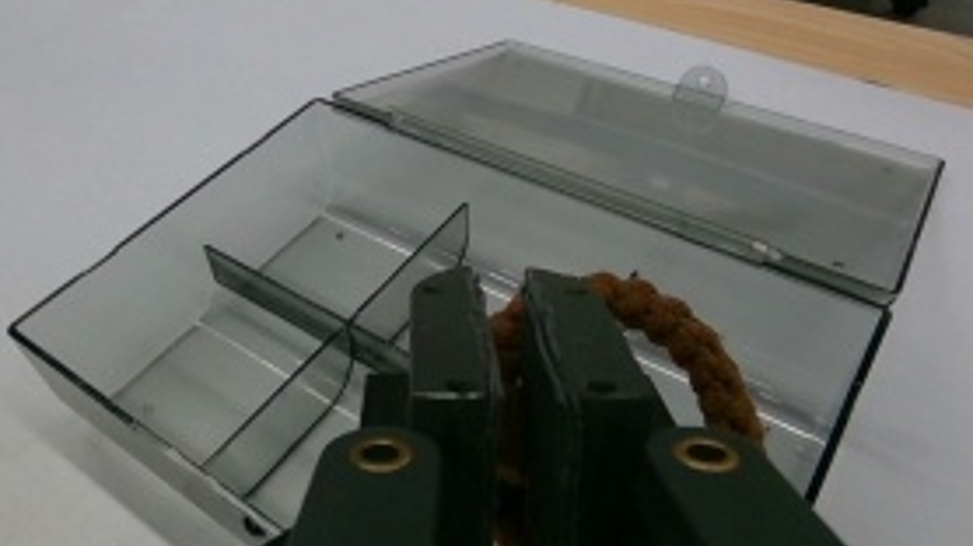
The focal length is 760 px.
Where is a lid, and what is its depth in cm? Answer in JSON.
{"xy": [796, 194], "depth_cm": 26.6}
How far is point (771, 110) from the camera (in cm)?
29.5
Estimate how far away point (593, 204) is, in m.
0.216
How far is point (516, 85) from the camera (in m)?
0.321
